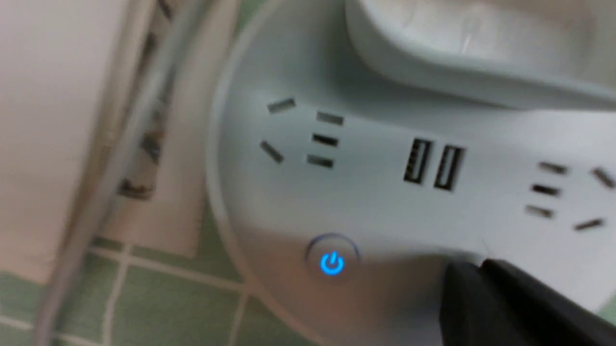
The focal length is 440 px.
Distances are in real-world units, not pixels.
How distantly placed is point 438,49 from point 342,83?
1.14 inches

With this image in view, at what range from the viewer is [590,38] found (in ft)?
0.398

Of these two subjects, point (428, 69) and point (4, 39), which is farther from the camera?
point (4, 39)

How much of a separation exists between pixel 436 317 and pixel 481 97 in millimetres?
65

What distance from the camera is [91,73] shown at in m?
0.121

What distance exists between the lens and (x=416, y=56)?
69 millimetres

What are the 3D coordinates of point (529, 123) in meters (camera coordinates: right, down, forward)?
(0.058, -0.016, 0.121)

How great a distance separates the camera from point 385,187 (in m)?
0.125

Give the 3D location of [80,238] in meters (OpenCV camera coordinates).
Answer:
(-0.069, 0.017, 0.128)

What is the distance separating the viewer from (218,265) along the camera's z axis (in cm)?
16.5

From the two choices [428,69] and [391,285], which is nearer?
[428,69]

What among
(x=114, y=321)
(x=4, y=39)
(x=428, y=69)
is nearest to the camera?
(x=428, y=69)

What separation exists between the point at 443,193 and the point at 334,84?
0.144ft

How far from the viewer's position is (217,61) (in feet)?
0.485

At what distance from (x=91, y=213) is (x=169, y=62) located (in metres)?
0.050

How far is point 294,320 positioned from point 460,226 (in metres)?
0.058

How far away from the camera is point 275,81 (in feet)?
0.406

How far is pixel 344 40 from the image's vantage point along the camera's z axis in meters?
0.121

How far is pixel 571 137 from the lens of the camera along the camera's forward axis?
12.0 cm

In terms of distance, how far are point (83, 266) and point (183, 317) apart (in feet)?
0.140

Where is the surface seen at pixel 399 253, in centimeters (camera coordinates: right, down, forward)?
(2.4, 2.1, 12.7)

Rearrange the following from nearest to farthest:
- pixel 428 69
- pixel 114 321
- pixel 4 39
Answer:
pixel 428 69
pixel 4 39
pixel 114 321
